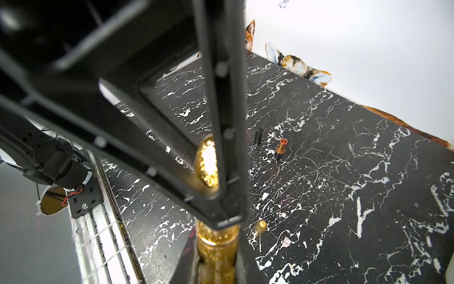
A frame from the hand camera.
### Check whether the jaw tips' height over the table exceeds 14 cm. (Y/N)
Y.

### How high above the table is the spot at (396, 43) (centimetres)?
15.1 cm.

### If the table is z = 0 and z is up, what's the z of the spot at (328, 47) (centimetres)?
10.1 cm.

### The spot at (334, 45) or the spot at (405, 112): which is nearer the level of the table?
The spot at (405, 112).

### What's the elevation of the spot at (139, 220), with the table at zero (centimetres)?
0.0 cm.

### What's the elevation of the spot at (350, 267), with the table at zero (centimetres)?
0.0 cm.

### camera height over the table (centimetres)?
37.8 cm.

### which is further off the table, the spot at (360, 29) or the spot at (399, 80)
The spot at (360, 29).

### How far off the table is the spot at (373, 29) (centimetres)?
16.5 cm.

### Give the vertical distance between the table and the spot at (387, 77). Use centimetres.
8.1 cm.

